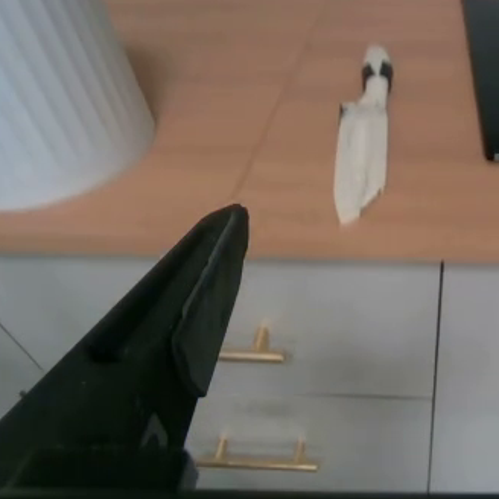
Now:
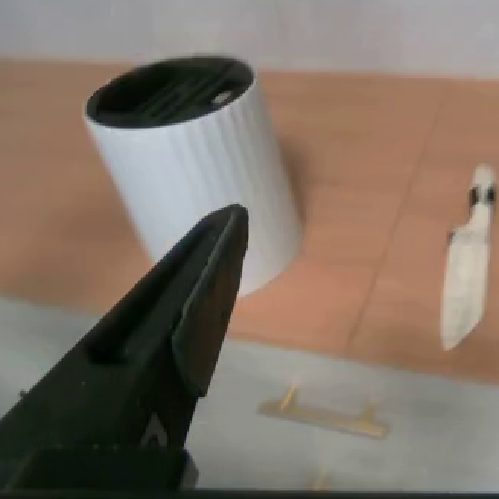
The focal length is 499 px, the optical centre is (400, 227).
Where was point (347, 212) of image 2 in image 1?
[214, 103]
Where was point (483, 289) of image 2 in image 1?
[383, 155]
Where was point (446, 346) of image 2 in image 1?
[344, 217]
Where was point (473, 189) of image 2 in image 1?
[366, 66]
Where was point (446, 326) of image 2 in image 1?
[342, 197]
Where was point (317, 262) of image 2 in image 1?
[174, 154]
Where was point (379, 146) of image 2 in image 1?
[253, 43]
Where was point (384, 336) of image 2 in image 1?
[263, 220]
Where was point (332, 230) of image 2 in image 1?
[194, 122]
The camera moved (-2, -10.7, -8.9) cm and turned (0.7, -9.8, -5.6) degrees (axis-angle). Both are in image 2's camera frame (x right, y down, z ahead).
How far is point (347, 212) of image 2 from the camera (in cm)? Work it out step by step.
Same point in image 1: (214, 103)
Lens distortion: small
Without the rotation = (214, 103) rotated by (-0.7, 9.8, 5.6) degrees = (318, 102)
Disparity in y = 102 - 212 = -110 px
Pixels from centre = 102 - 227 = -125 px
Depth = (focal length * move down - pixels from centre * move ahead) / disparity = (499 * (-10.7) - (-125) * (-8.9)) / (-110) = (-5339.3 - 1112.5) / (-110) = -6451.8 / (-110) = 58.7 cm
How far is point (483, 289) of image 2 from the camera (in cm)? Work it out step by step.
Same point in image 1: (383, 155)
Lens distortion: small
Without the rotation = (383, 155) rotated by (-0.7, 9.8, 5.6) degrees = (476, 163)
Disparity in y = 163 - 289 = -126 px
Pixels from centre = 163 - 227 = -64 px
Depth = (focal length * move down - pixels from centre * move ahead) / disparity = (499 * (-10.7) - (-64) * (-8.9)) / (-126) = (-5339.3 - 569.6) / (-126) = -5908.9 / (-126) = 46.9 cm
